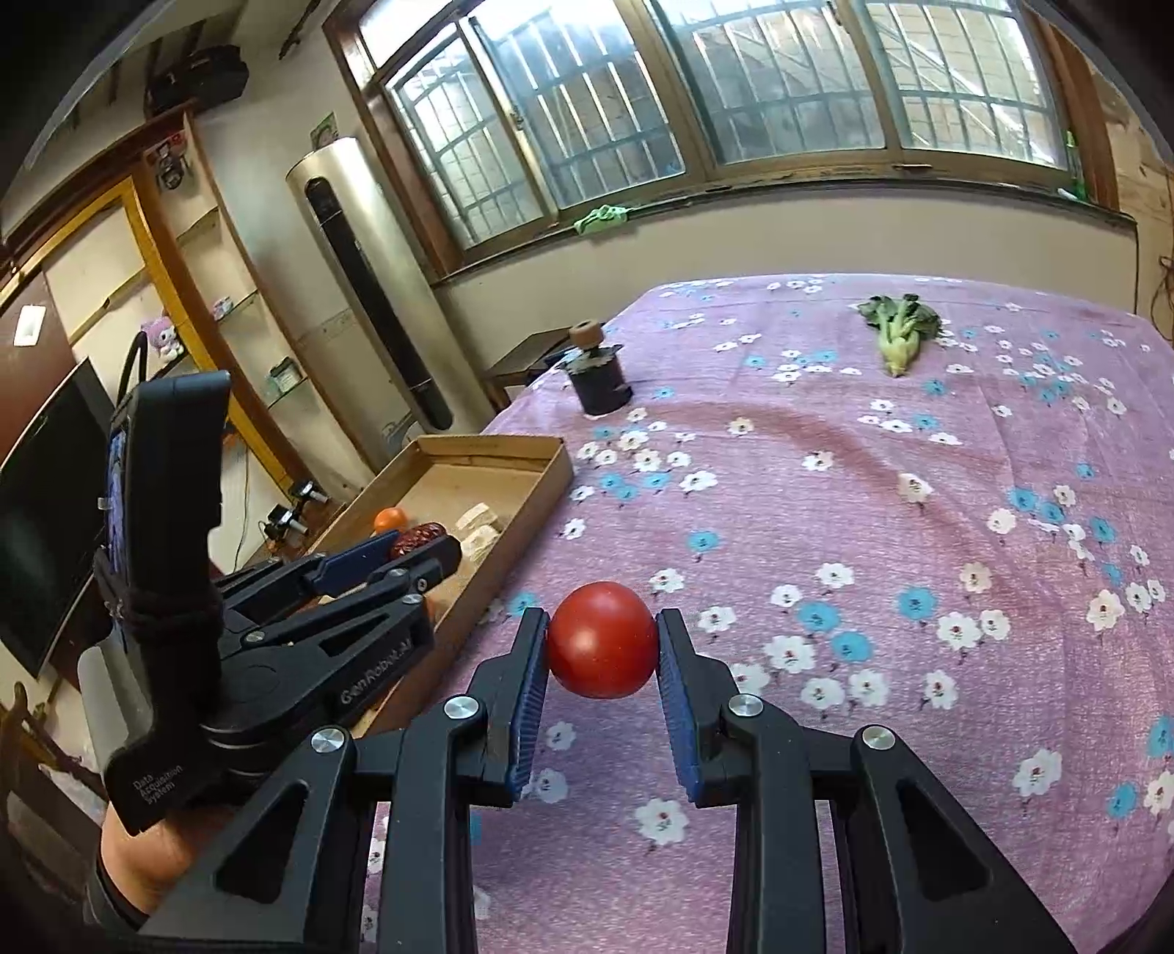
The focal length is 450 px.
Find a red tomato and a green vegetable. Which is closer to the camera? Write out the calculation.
Red tomato: at (601, 637), depth ≈ 10.5 cm
Green vegetable: at (902, 323), depth ≈ 36.1 cm
Compare the depths: 10.5 < 36.1
Answer: red tomato
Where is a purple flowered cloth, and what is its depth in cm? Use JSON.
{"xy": [939, 555], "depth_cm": 20.7}
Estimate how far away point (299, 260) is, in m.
1.524
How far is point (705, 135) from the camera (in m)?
1.038
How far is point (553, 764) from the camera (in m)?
0.207
